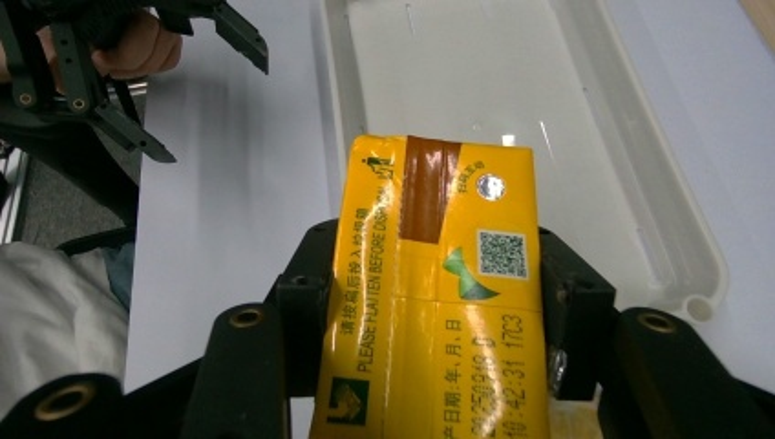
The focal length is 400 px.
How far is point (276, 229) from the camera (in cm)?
29.3
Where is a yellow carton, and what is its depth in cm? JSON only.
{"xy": [434, 370], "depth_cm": 7.0}
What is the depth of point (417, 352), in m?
0.07
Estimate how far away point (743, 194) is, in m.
0.27
